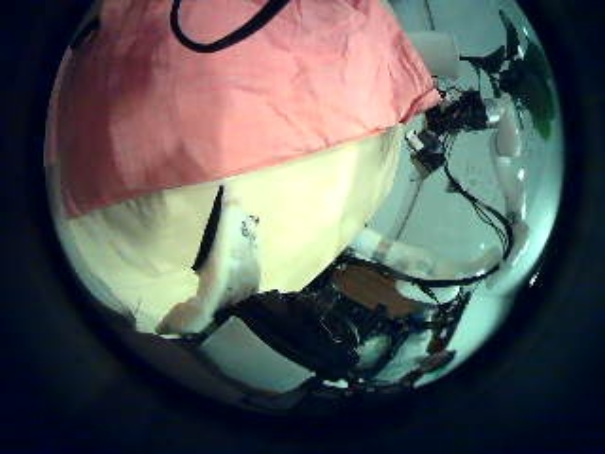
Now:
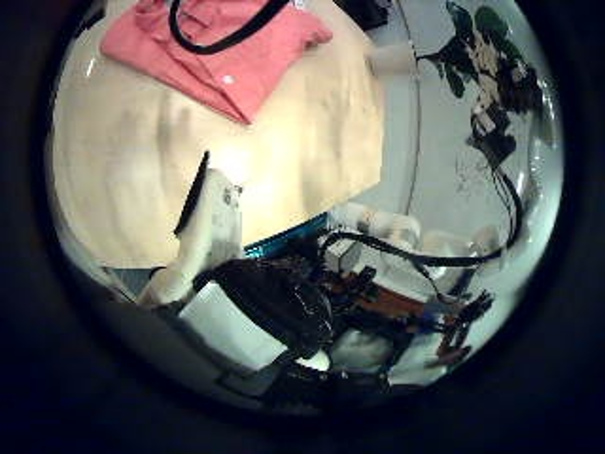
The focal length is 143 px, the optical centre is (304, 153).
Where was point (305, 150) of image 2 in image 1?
[328, 218]
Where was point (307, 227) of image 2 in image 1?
hidden
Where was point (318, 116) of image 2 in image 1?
[347, 165]
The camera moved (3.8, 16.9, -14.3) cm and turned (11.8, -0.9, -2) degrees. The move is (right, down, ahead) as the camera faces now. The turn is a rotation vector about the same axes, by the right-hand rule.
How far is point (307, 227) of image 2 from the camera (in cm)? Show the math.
In image 1: hidden, so can't triangulate
Depth ~ 45.1 cm
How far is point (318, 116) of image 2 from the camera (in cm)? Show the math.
In image 1: (347, 165)
Lens distortion: small
Corrected for the turn = (347, 165) rotated by (-11.8, 0.9, 2) degrees = (350, 197)
Parallax in y = 197 - 116 = 81 px
Pixels from centre = 197 - 153 = 44 px
Depth = (focal length * move down - pixels from centre * move ahead) / parallax = (143 * 16.9 - 44 * (-14.3)) / 81 = (2416.7 - (-629.2)) / 81 = 3045.9 / 81 = 37.6 cm
